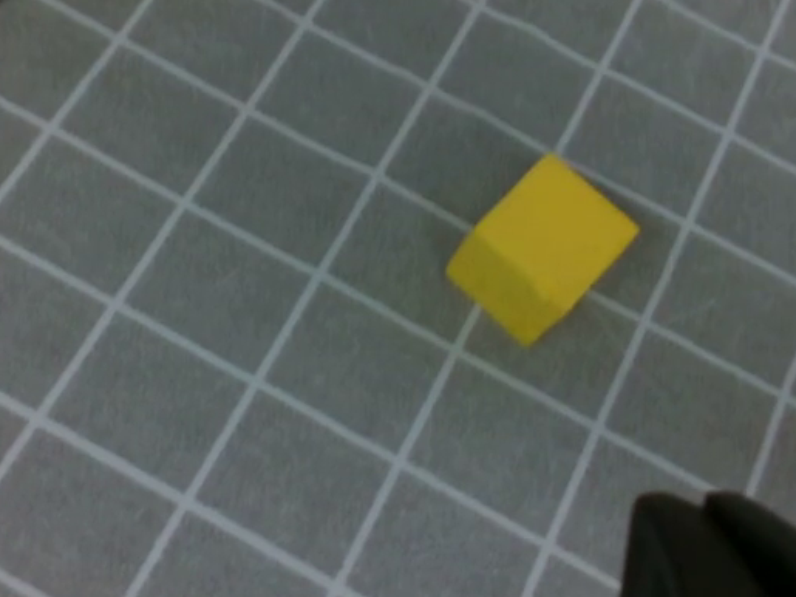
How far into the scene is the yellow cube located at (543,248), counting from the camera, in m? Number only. 0.261
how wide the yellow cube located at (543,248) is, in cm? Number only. 4.9
